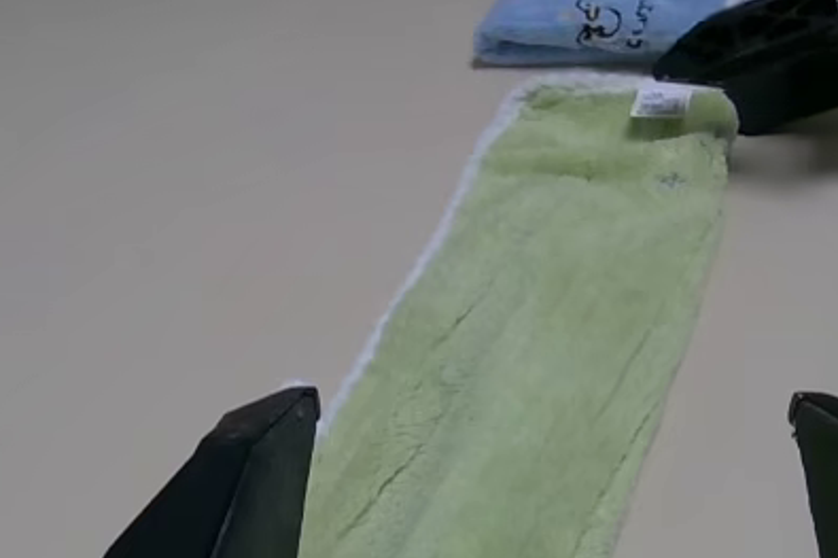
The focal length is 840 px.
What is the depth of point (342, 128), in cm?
48.8
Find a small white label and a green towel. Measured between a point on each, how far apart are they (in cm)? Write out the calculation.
Small white label: pixel (658, 98), depth ≈ 40.3 cm
Green towel: pixel (489, 433), depth ≈ 26.4 cm
Difference across the image ≈ 16.9 cm
Depth difference = 40.3 - 26.4 = 13.9 cm
Distance = sqrt(difference across the image^2 + depth difference^2) = sqrt(16.9^2 + 13.9^2) = 21.9 cm
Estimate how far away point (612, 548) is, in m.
0.245
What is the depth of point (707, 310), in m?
0.317
